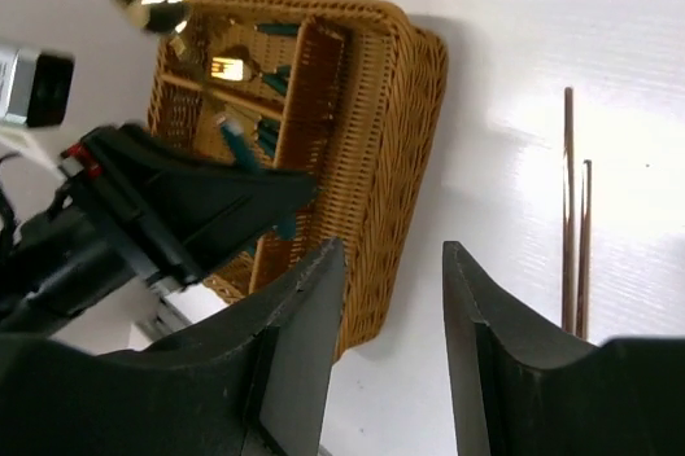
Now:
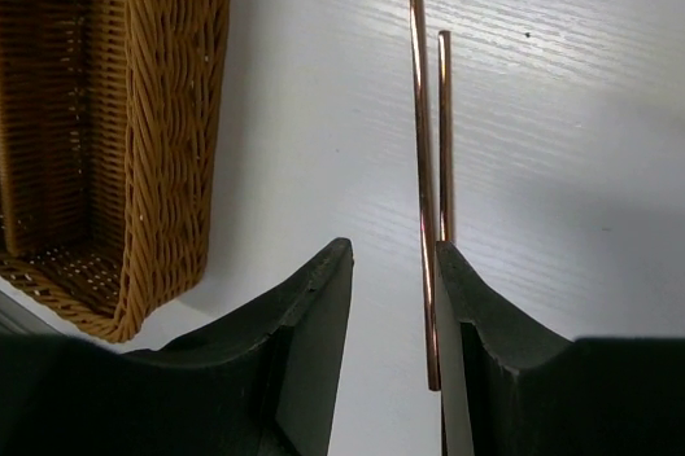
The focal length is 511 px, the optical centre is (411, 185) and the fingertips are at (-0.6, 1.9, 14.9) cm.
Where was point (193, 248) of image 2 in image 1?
[380, 306]
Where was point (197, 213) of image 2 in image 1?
[387, 280]
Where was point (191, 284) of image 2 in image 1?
[372, 335]
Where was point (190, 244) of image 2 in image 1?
[378, 302]
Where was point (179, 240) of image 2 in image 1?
[374, 297]
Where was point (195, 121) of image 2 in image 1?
[400, 211]
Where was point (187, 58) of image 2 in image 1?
[405, 168]
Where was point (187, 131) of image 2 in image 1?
[394, 216]
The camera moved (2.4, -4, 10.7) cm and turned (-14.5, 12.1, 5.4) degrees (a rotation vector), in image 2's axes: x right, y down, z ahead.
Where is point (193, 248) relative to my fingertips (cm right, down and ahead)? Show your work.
Same point in image 1: (380, 306)
Lens distortion: small
Without the rotation = (380, 306) rotated by (14.5, -12.1, -5.4) degrees = (276, 184)
Shift in x = 276 - 193 = 83 px
Pixels from centre = 276 - 411 = -135 px
Depth = (focal length · move right - pixels from centre · move ahead) / shift = (511 · 2.4 - (-135) · 10.7) / 83 = (1226.4 - (-1444.5)) / 83 = 2670.9 / 83 = 32.2 cm
Right of the camera = (x - centre x) · depth / focal length = (193 - 411) · 32.2 / 511 = -13.7 cm
Down from the camera = (y - centre y) · depth / focal length = (248 - 185) · 32.2 / 511 = 4.0 cm
From the fingertips = (right, down, depth) - fingertips = (-13.7, 4.0, 32.2) - (-0.6, 1.9, 14.9) = (-13.1, 2.1, 17.3) cm
Would the fingertips close on that exact spot? no
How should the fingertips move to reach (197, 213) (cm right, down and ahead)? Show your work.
Same point in image 1: (387, 280)
Lens distortion: small
Without the rotation = (387, 280) rotated by (14.5, -12.1, -5.4) degrees = (280, 157)
Shift in x = 280 - 197 = 83 px
Pixels from centre = 280 - 411 = -131 px
Depth = (focal length · move right - pixels from centre · move ahead) / shift = (511 · 2.4 - (-131) · 10.7) / 83 = (1226.4 - (-1401.7)) / 83 = 2628.1 / 83 = 31.7 cm
Right of the camera = (x - centre x) · depth / focal length = (197 - 411) · 31.7 / 511 = -13.3 cm
Down from the camera = (y - centre y) · depth / focal length = (213 - 185) · 31.7 / 511 = 1.7 cm
From the fingertips = (right, down, depth) - fingertips = (-13.3, 1.7, 31.7) - (-0.6, 1.9, 14.9) = (-12.7, -0.2, 16.8) cm
Would the fingertips close on that exact spot? no
